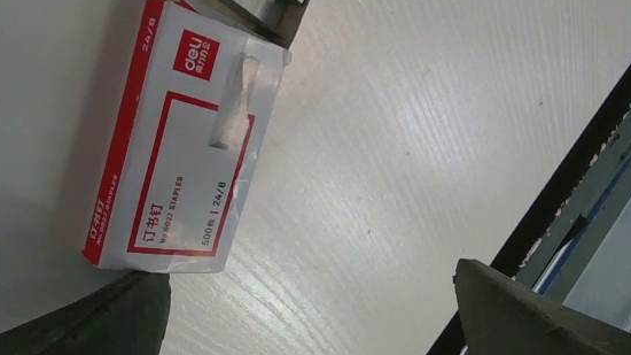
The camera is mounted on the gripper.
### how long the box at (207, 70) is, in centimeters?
approximately 6.8 cm

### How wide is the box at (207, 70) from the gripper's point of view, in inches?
approximately 1.6 in

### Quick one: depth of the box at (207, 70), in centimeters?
approximately 12.8 cm

